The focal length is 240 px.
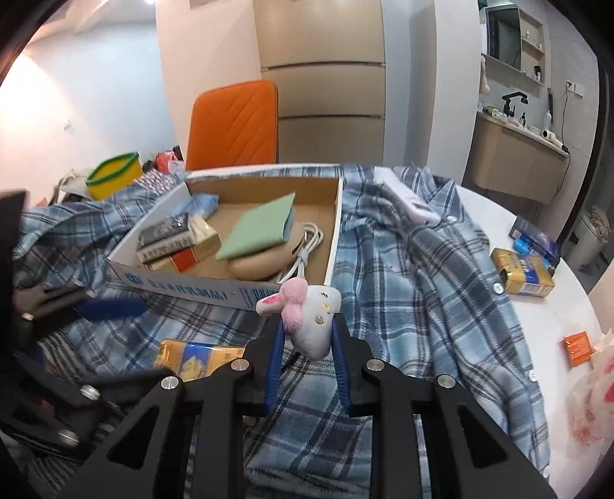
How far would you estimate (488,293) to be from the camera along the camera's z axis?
15.1 centimetres

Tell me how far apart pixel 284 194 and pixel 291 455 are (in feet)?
0.962

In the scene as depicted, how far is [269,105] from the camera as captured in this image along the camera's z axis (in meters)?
0.493

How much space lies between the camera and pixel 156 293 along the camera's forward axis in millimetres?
217

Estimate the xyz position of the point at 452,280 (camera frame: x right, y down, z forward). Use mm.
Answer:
(129, 19, 181)

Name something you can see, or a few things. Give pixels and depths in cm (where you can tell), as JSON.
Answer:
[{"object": "blue-and-white plaid fabric shirt", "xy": [418, 291], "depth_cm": 19.2}, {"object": "orange padded chair", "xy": [234, 123], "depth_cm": 56.1}, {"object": "brown cardboard box", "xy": [335, 234], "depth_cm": 19.6}, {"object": "white cable", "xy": [307, 250]}, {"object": "small white plush toy", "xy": [313, 322], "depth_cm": 10.8}]

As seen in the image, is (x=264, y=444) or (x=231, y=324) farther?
(x=231, y=324)

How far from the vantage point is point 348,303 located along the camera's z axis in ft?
0.614

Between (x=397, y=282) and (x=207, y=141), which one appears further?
(x=207, y=141)

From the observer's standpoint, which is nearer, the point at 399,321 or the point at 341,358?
the point at 341,358

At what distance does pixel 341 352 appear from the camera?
8.9 centimetres

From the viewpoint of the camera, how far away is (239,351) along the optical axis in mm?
149

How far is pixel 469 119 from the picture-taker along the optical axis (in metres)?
0.784

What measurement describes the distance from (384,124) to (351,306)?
0.967 meters

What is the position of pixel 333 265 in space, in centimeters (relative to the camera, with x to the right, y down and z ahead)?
(1.9, 0.5, 16.9)

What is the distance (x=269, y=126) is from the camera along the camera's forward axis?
0.517 metres

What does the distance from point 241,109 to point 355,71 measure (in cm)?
54.2

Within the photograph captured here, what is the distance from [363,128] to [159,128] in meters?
3.014
